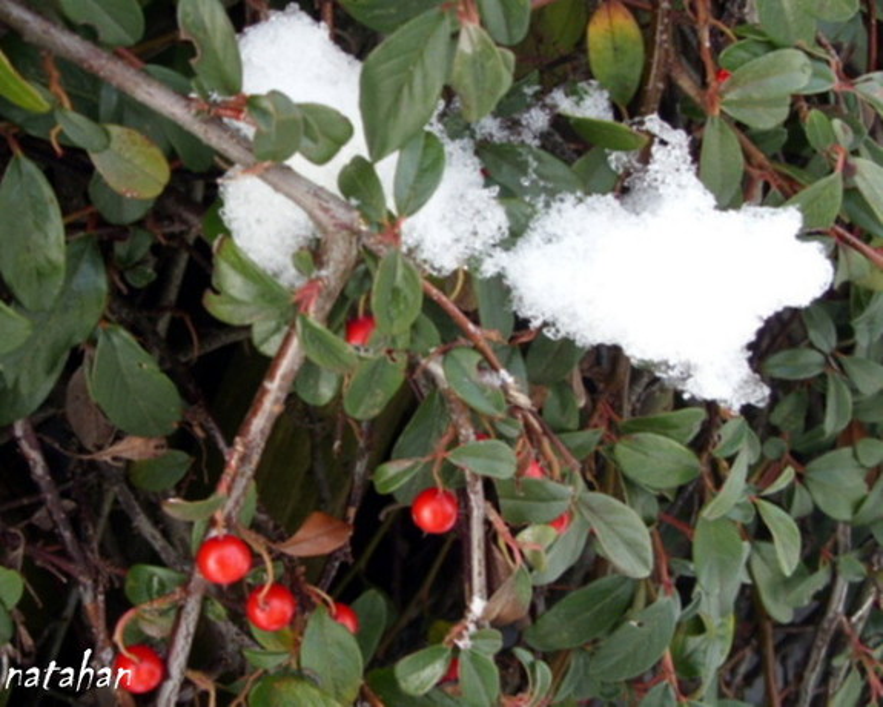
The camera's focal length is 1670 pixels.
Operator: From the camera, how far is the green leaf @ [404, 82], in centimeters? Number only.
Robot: 18.5
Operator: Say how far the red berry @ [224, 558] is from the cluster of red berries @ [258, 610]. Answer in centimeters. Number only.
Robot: 1.5
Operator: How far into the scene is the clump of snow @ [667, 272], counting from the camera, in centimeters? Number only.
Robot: 22.2
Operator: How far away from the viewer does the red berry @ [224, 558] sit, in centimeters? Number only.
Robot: 20.3
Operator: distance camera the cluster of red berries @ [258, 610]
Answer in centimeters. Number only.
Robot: 21.5
